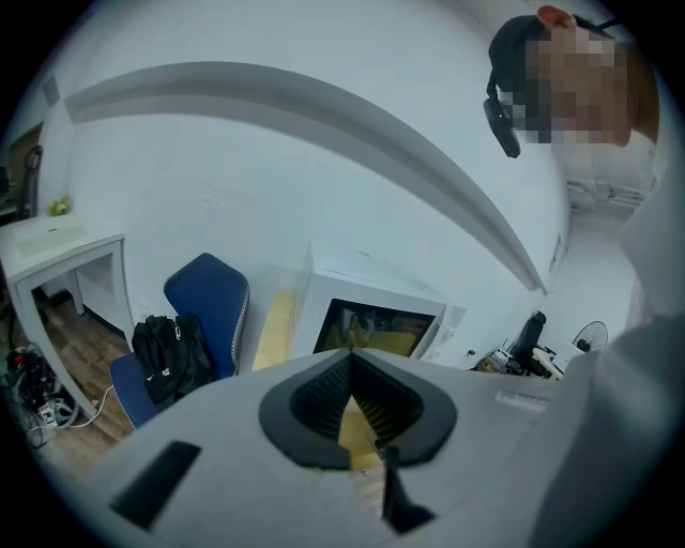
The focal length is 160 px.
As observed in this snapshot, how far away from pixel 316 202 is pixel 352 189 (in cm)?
15.8

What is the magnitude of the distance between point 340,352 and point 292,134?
2.381 ft

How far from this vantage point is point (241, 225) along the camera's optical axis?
55.1cm

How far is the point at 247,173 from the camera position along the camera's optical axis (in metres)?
0.50

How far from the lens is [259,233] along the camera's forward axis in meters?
0.58

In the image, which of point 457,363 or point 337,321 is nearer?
point 337,321

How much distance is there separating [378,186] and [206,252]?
2.531ft

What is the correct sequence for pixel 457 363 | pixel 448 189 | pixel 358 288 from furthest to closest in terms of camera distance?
pixel 457 363
pixel 448 189
pixel 358 288

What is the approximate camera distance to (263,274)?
0.63m

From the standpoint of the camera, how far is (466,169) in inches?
20.71

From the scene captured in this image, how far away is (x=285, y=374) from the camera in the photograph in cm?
7.4

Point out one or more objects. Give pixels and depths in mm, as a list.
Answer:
- microwave (375,300): 291 mm

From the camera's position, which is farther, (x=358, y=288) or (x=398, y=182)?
(x=398, y=182)

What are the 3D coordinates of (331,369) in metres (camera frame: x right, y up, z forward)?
(-0.009, -0.057, 0.084)

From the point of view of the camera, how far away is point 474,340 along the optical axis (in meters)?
1.31

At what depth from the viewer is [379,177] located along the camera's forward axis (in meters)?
0.62

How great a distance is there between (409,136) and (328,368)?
0.74 m

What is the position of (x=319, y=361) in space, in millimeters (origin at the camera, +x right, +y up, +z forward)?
(-16, -56, 91)
